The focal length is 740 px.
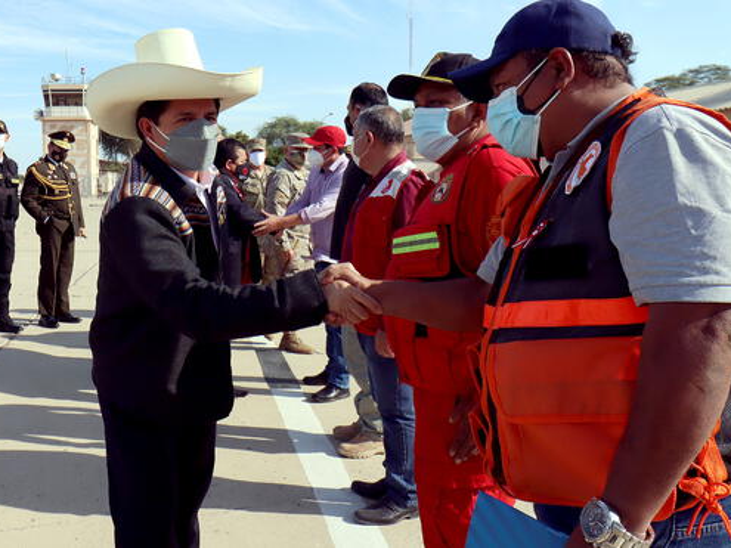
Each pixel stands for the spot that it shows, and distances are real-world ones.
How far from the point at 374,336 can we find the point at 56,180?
6479mm

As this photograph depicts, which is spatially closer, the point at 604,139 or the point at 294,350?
the point at 604,139

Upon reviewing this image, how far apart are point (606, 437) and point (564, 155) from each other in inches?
24.2

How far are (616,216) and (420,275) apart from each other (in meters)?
1.44

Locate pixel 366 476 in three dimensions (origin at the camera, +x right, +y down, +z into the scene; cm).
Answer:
(1, 115, 422)

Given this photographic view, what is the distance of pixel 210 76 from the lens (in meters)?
2.40

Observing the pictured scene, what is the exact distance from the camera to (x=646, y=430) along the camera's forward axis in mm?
1215

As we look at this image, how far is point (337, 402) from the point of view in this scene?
222 inches

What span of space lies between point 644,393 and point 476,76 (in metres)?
0.87

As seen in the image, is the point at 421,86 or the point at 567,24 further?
the point at 421,86

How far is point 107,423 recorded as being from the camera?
2.44 meters

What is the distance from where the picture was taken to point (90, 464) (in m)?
4.45

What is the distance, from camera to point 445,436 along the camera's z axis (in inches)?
105

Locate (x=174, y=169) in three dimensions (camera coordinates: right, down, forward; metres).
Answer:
(-0.62, -0.34, 2.46)

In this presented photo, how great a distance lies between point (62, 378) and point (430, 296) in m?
5.02

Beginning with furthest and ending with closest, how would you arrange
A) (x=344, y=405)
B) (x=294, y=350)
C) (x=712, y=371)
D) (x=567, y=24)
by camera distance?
(x=294, y=350)
(x=344, y=405)
(x=567, y=24)
(x=712, y=371)

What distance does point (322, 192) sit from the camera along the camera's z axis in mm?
5996

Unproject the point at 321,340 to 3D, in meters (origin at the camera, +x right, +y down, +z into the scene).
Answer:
(-0.46, 0.70, 7.86)

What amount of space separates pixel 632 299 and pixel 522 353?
0.79ft

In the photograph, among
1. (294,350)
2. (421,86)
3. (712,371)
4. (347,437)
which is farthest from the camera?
(294,350)

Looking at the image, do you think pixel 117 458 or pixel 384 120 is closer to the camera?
pixel 117 458

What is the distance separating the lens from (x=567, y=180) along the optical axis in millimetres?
1426

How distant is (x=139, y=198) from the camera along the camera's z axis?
220 centimetres
